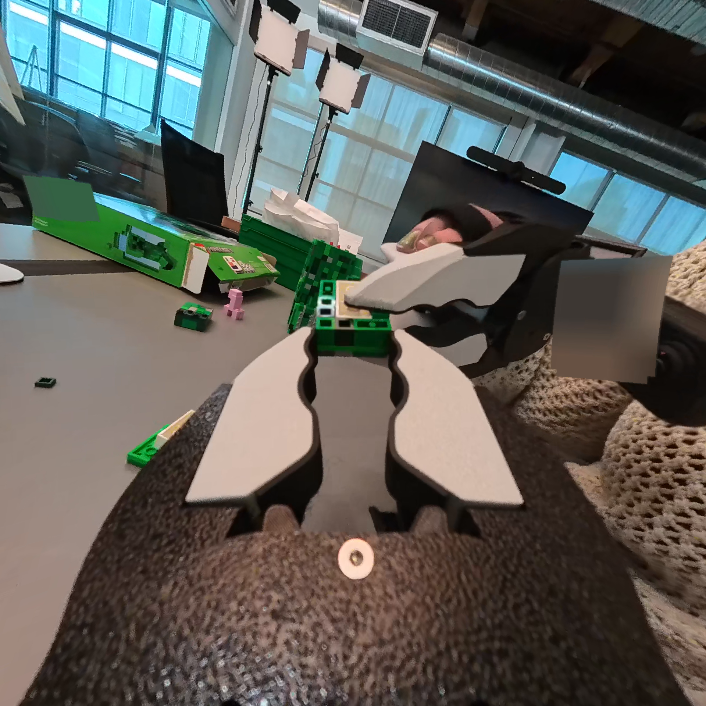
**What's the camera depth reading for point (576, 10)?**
2.44m

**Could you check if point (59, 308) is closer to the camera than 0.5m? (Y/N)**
Y

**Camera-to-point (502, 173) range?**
2.64m

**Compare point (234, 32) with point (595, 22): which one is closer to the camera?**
Point (595, 22)

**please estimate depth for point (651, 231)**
3.76m

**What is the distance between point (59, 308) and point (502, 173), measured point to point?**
3.25m

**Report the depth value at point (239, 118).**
3.67m

